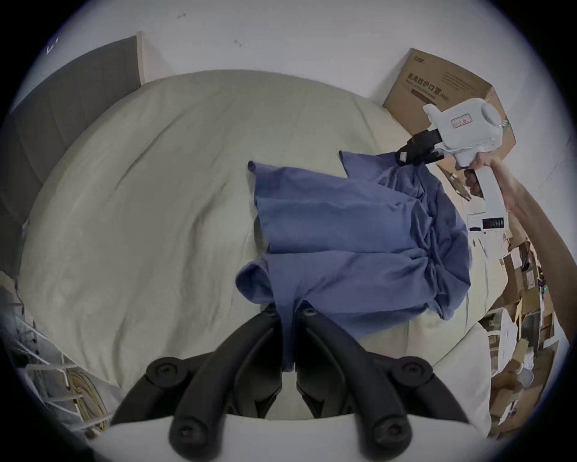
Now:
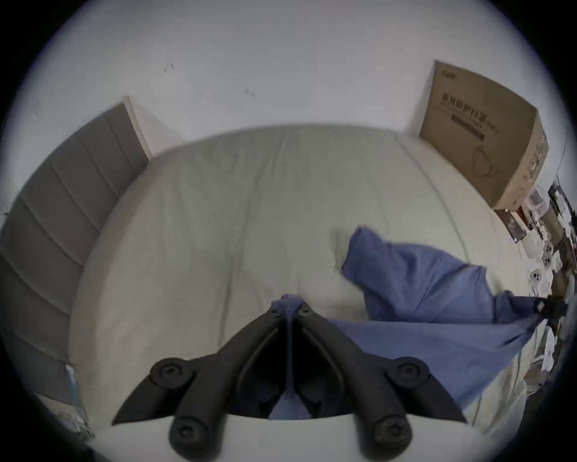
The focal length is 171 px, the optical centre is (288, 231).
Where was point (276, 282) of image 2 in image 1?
[210, 120]
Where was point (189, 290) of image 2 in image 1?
[152, 127]
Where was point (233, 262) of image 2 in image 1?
[188, 114]
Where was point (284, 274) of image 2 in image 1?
[217, 118]
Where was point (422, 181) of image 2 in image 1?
[358, 115]
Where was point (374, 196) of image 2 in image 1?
[304, 105]
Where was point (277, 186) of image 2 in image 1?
[234, 92]
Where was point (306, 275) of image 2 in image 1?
[230, 119]
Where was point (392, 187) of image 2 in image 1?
[323, 106]
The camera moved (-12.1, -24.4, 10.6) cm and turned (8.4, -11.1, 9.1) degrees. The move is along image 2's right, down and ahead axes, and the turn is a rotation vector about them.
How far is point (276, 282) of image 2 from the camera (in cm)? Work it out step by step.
Same point in image 1: (210, 120)
Lens distortion: too large to triangulate
Depth by eye ~ 25.0 cm
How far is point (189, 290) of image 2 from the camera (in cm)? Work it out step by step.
Same point in image 1: (152, 127)
Lens distortion: too large to triangulate
Depth by eye ~ 24.2 cm
